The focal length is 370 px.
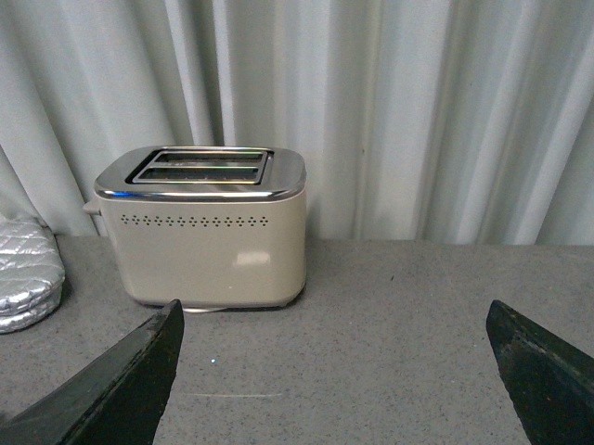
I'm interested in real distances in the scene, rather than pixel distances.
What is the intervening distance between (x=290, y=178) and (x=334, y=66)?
0.203 meters

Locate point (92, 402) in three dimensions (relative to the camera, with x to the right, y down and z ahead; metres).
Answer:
(-0.035, 0.030, 0.063)

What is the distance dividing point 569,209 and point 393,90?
371 millimetres

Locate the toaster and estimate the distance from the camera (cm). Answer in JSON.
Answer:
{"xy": [209, 233], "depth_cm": 42.5}

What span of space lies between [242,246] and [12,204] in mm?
486

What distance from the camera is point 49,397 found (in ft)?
0.214

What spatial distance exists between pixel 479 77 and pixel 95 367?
0.616m

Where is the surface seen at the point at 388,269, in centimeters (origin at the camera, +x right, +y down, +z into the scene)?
(14.3, 6.6, 58.1)

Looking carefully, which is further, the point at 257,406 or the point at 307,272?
the point at 307,272

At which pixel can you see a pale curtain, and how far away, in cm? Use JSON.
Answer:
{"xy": [418, 111], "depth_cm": 54.8}

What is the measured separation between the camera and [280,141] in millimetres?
630

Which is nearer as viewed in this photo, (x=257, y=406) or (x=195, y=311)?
(x=257, y=406)

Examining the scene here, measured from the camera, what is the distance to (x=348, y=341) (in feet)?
1.486

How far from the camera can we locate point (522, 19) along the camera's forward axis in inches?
18.59

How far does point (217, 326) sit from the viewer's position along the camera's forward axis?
0.475 m

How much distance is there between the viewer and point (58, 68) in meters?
0.552

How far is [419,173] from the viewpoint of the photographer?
0.595 meters

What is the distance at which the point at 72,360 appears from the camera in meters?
0.434

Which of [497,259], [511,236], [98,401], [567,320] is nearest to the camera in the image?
[98,401]
